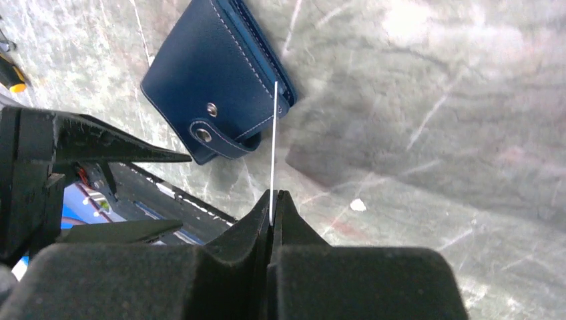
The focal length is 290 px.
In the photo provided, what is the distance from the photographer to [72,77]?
302 mm

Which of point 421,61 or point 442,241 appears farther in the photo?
point 442,241

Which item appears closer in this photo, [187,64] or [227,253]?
[227,253]

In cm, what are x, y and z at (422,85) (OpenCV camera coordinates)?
(5.6, -3.1, 12.0)

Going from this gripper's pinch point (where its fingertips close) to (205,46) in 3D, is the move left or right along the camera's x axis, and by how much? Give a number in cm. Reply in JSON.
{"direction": "left", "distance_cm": 3.7}

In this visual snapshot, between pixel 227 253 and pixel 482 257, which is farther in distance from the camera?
pixel 482 257

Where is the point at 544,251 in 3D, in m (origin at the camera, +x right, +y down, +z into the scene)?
(0.113, 0.041, 0.127)

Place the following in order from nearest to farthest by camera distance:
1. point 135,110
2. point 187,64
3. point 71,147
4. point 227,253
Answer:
point 227,253, point 71,147, point 187,64, point 135,110

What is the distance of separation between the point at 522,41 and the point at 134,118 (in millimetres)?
284

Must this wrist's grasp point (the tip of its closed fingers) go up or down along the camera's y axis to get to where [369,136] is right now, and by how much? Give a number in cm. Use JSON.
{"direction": "up", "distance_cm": 3.0}

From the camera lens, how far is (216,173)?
0.240m

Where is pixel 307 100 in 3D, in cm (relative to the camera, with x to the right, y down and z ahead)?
(1.0, -3.1, 15.5)

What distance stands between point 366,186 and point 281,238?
91mm

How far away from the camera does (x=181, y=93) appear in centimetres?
17.6

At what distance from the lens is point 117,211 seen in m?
0.440

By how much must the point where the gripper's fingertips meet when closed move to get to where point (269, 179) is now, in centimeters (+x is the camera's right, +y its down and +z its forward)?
(-0.8, -0.4, 5.8)

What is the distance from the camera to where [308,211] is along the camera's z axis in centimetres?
20.1

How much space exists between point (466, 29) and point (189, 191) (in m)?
0.254

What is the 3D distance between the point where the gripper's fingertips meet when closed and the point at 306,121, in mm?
45

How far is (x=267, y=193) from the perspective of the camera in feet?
0.446

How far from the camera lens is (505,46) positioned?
9.9cm

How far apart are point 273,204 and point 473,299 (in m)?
0.133

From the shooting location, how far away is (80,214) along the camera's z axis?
22.96 inches

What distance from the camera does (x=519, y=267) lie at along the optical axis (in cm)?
13.7

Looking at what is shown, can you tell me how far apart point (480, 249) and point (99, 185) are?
17.20 inches

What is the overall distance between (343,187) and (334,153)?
23 millimetres

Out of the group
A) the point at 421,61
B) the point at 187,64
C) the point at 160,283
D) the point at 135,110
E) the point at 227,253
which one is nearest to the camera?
the point at 160,283
